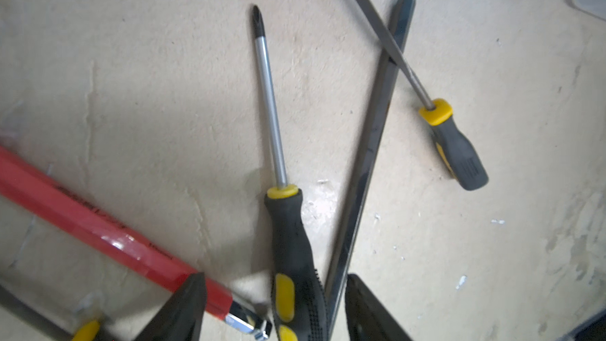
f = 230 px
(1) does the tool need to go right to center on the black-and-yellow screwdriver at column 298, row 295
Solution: yes
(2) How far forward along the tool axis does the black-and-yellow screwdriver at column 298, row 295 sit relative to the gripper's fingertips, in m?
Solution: approximately 0.005 m
